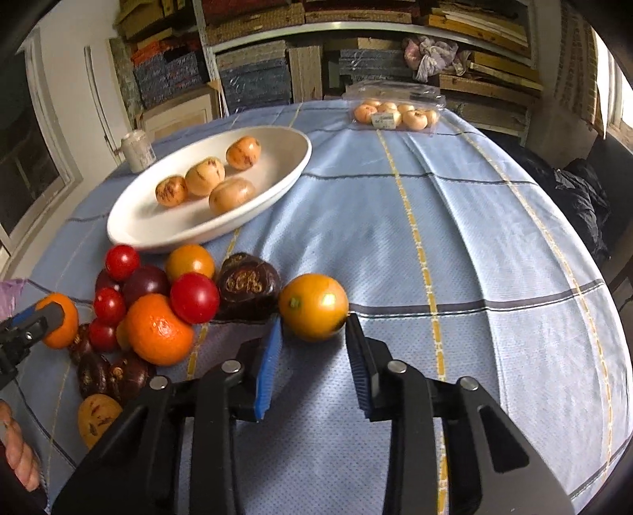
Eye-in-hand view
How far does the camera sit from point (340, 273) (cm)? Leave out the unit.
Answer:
16.7
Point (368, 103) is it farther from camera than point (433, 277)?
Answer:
Yes.
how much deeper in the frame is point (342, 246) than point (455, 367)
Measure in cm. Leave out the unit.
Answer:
7.3
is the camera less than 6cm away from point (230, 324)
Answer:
No.
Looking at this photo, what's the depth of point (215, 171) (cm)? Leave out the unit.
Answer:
22.7
